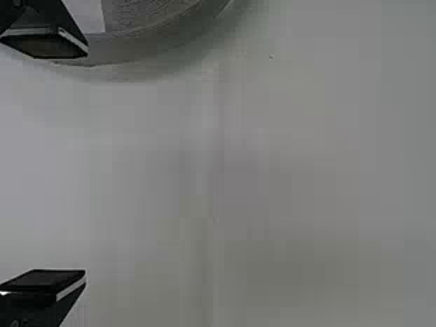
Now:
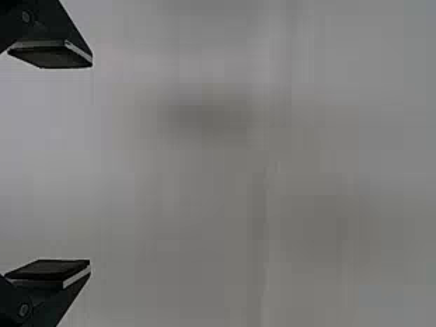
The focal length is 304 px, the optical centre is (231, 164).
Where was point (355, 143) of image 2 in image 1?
[275, 198]
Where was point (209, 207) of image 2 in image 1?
[156, 260]
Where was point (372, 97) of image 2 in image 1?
[284, 160]
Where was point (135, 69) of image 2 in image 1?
[88, 144]
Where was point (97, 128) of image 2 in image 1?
[52, 196]
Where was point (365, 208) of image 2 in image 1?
[288, 250]
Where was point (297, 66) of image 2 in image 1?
[225, 138]
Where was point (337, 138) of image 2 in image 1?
[260, 194]
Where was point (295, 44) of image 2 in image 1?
[221, 121]
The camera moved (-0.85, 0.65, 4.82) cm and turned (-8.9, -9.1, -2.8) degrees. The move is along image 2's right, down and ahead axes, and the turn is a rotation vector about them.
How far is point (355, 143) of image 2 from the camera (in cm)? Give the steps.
Same point in image 1: (275, 198)
Lens distortion: small
With the camera's turn undone = (275, 198) rotated by (8.9, 9.1, 2.8) degrees = (325, 154)
Shift in x = 325 - 355 = -30 px
Pixels from centre = 325 - 231 = 94 px
Depth = (focal length * move right - pixels from centre * move ahead) / shift = (304 * (-0.85) - 94 * 4.82) / (-30) = (-258.4 - 453.08) / (-30) = -711.48 / (-30) = 23.7 cm
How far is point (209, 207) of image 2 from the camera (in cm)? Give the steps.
Same point in image 1: (156, 260)
Lens distortion: small
With the camera's turn undone = (156, 260) rotated by (8.9, 9.1, 2.8) degrees = (204, 206)
Shift in x = 204 - 209 = -5 px, too small to triangulate
Depth by eye ≈ 23.5 cm
